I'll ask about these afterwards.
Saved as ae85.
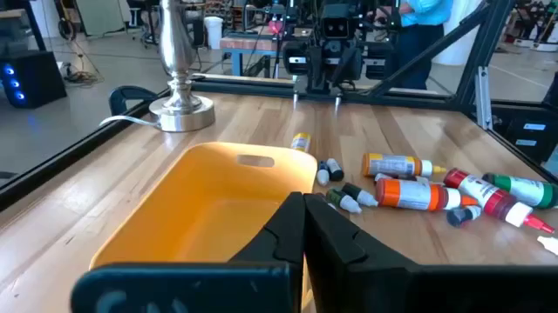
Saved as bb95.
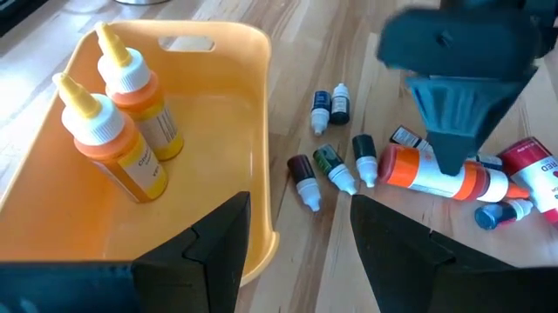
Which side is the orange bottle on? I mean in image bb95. left
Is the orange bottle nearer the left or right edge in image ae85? right
